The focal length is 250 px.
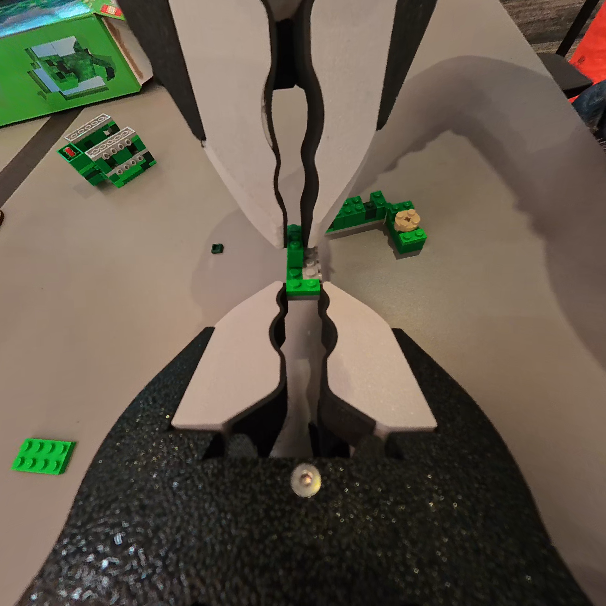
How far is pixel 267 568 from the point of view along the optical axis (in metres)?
0.039

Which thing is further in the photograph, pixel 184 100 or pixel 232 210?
pixel 232 210

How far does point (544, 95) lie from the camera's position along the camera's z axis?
0.238m

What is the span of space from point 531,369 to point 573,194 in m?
0.144

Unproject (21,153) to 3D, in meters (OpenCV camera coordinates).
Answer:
(-0.357, -0.189, 0.322)

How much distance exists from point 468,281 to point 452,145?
141 mm

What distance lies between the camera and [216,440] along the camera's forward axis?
6.2 cm

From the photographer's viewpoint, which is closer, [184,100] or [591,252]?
[184,100]

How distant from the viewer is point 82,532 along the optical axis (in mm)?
46

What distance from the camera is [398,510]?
0.046 meters

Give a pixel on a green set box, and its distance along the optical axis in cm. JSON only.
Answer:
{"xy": [49, 65], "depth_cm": 31.5}

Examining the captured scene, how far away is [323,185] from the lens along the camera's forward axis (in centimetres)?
10.4

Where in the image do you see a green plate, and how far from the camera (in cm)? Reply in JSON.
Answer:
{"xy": [42, 455], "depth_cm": 14.7}

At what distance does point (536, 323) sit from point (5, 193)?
1.666 feet

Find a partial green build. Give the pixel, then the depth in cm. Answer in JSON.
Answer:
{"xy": [108, 154], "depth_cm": 24.0}

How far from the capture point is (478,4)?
0.339 meters

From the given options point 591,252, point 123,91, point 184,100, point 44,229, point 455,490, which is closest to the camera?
point 455,490

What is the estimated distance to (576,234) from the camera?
17.0 centimetres

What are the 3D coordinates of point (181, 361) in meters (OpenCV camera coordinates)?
(-0.038, 0.018, 0.080)

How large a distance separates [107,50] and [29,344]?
0.364m
